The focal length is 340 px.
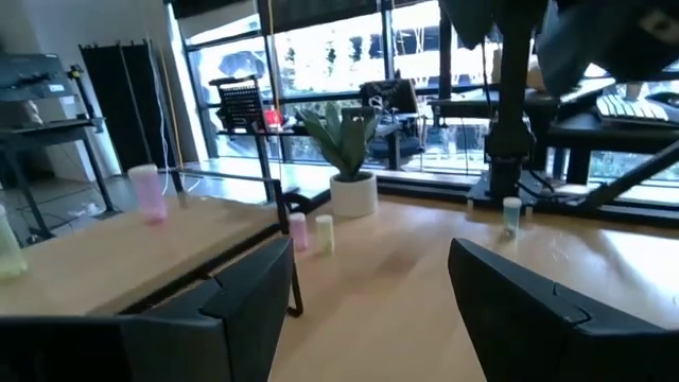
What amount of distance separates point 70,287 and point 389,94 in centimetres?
294.0

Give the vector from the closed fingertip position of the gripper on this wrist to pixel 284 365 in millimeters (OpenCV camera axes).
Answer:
(-71, 162, 251)

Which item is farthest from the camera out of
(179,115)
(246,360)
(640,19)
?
(179,115)

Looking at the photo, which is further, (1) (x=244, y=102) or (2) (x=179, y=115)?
(2) (x=179, y=115)

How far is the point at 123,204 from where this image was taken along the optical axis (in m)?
3.451

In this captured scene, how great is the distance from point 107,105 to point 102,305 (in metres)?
4.811

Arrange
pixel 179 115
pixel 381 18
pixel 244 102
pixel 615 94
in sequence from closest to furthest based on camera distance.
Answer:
pixel 615 94
pixel 244 102
pixel 381 18
pixel 179 115

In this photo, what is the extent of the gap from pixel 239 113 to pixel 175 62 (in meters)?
2.548

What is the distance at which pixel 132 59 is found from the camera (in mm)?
4110

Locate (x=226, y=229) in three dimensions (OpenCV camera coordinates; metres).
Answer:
(-0.117, 0.036, 0.347)

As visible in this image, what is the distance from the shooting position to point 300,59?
3.841 m

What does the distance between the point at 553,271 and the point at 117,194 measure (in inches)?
170.46

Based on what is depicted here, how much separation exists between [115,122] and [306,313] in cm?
475.8

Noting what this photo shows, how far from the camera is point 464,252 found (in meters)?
0.091

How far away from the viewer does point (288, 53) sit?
152.68 inches

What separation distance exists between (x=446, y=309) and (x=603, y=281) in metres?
0.209

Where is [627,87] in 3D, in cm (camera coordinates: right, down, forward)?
(98.6, -37.0, 117.7)

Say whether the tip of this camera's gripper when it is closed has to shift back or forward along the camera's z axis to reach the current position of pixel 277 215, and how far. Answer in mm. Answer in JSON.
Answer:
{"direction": "forward", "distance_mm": 274}

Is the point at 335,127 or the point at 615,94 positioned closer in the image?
the point at 335,127

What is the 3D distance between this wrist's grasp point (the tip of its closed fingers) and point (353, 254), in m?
0.464

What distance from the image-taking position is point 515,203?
1.800 ft

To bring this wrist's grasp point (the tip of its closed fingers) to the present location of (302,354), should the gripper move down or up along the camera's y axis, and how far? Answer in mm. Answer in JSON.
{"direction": "down", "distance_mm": 156}

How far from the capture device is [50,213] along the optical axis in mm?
3301

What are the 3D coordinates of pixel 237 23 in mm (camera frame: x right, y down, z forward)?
(-1249, -2015, 4034)

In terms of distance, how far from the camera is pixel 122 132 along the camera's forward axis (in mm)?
4258

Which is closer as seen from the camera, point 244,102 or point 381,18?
point 244,102

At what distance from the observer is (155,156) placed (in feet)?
14.855
